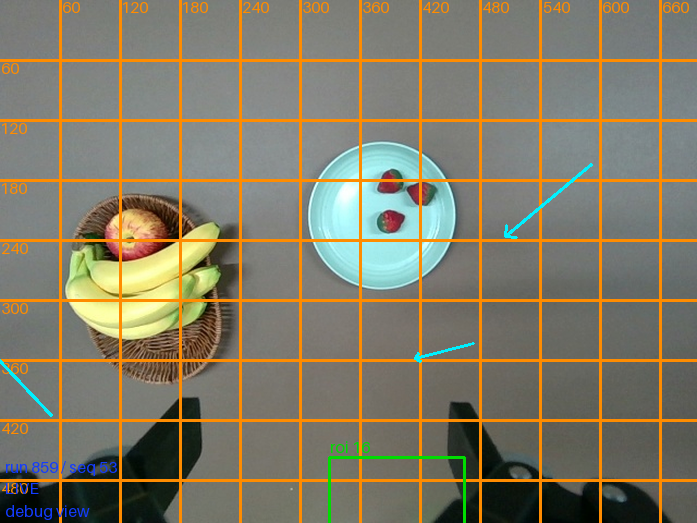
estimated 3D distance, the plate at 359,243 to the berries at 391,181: 0.100 metres
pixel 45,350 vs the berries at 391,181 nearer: the berries at 391,181
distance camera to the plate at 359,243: 0.601 metres
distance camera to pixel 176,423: 0.130 metres
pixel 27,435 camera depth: 0.691 metres
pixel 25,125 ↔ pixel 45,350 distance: 0.342 metres
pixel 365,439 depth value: 0.656 metres
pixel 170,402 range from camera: 0.667 metres
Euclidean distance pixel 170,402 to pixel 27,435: 0.256 metres
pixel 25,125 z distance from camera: 0.603 metres
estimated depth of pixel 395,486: 0.666 metres
